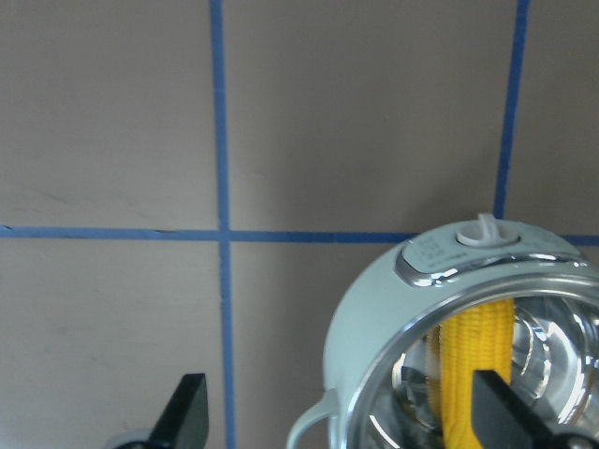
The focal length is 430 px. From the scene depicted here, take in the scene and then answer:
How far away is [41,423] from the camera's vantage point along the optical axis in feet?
1.370

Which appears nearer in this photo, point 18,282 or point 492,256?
point 492,256

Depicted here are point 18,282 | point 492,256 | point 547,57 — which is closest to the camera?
point 492,256

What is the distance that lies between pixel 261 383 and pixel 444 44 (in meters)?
0.337

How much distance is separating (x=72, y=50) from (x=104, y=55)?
0.025m

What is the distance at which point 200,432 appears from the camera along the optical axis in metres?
0.137

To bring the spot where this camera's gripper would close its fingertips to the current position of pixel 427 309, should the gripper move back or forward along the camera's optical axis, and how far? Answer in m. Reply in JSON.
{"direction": "forward", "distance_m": 0.088}

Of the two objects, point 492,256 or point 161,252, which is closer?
point 492,256

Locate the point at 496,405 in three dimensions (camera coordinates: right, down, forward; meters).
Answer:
(0.056, 0.053, 0.126)

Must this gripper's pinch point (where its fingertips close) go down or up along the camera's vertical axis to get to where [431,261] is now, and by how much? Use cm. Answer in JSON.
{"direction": "up", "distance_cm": 3.5}

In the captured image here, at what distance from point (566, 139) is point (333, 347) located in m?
0.260

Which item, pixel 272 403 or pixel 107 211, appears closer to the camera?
pixel 107 211

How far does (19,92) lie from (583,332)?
0.475m

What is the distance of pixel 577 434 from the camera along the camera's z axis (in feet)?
0.336

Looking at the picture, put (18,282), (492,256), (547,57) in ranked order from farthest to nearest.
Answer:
(18,282) → (547,57) → (492,256)

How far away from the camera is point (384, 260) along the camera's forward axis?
0.304 metres

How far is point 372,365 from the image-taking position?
251 mm

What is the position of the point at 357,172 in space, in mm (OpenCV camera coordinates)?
(46, -43, 364)

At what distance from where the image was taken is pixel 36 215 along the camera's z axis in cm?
37.0

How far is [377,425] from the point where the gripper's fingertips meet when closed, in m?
0.208

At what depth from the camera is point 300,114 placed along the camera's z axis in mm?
353

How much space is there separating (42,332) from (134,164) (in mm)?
182

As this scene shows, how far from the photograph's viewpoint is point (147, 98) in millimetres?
348

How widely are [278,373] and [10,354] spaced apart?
9.81 inches

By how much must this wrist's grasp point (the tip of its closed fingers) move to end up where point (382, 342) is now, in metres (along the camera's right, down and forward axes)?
(0.033, 0.010, 0.089)

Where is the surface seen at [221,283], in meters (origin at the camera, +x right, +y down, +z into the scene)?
(-0.073, 0.054, 0.386)

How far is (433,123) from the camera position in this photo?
1.166 ft
